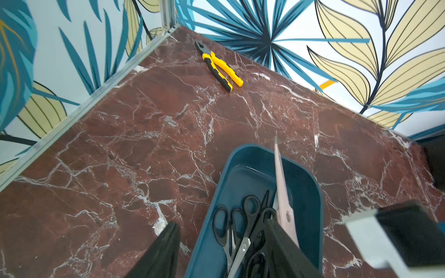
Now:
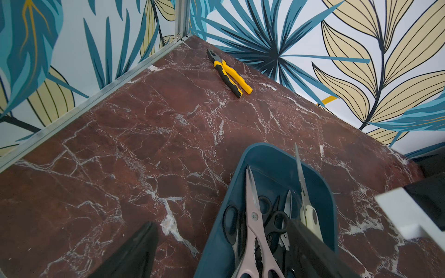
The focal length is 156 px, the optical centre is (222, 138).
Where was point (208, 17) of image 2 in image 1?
[194, 4]
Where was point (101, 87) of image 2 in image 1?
[91, 92]
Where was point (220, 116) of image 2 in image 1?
[210, 114]
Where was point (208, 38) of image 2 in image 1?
[196, 27]
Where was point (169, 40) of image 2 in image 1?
[156, 33]
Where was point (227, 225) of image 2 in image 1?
[217, 227]
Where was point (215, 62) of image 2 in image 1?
[204, 55]
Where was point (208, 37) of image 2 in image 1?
[197, 25]
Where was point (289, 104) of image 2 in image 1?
[283, 93]
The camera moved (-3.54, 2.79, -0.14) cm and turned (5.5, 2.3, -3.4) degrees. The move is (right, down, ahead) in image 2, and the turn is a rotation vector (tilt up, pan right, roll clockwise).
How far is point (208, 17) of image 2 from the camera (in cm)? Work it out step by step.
Match in image 1: (194, 4)
Lens distortion: small, but non-square pixels can throw off triangulation
Depth ≈ 47.4 cm
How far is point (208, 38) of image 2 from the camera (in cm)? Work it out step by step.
Match in image 1: (196, 27)
Lens distortion: small, but non-square pixels can throw off triangulation
Depth ≈ 51.7 cm
